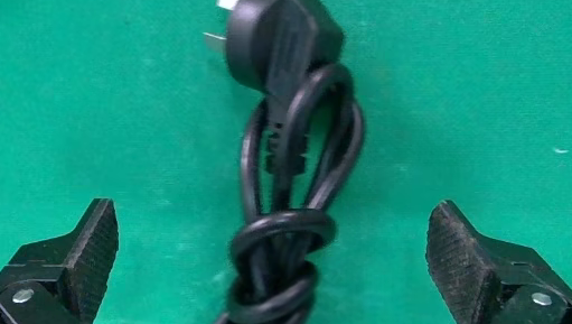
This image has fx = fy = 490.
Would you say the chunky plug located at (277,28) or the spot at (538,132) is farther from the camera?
The spot at (538,132).

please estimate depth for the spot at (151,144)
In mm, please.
About 191 mm.

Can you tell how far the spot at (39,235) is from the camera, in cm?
About 19.3 cm.

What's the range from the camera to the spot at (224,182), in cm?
About 19.2 cm.

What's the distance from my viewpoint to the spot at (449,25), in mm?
About 189 mm.

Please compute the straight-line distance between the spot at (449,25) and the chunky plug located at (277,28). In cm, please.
About 7.4 cm.

